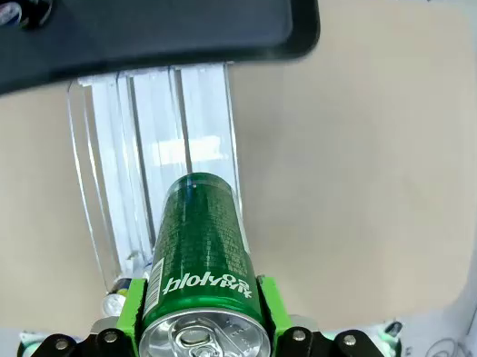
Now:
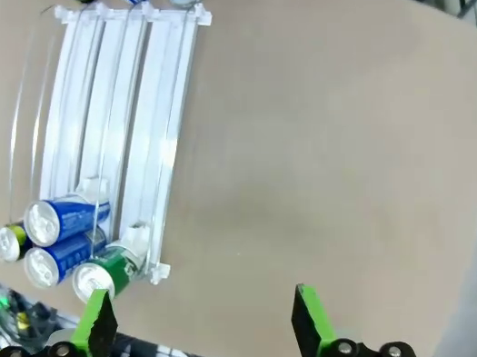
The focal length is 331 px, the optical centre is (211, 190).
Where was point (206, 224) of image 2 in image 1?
[277, 229]
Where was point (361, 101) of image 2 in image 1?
[373, 96]
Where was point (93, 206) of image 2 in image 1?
hidden
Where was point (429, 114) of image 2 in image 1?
[425, 91]
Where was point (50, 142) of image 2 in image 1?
[114, 201]
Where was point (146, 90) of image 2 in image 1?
[195, 133]
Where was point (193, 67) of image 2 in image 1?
[231, 103]
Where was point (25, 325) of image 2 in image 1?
out of view
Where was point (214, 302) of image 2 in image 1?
[297, 287]
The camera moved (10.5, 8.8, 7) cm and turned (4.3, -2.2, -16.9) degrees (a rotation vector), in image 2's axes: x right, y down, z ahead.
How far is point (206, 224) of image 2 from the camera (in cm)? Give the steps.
Same point in image 1: (277, 229)
Lens distortion: small
With the camera's turn undone = (277, 229) rotated by (-4.3, 2.2, 16.9) degrees = (273, 274)
Shift in x = 273 - 206 = 67 px
Pixels from centre = 273 - 211 = 62 px
Depth = (focal length * move right - pixels from centre * move ahead) / shift = (331 * 10.5 - 62 * 7) / 67 = (3475.5 - 434) / 67 = 3041.5 / 67 = 45.4 cm
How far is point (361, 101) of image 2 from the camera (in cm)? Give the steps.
Same point in image 1: (373, 96)
Lens distortion: too large to triangulate
Estimated depth ≈ 40.1 cm
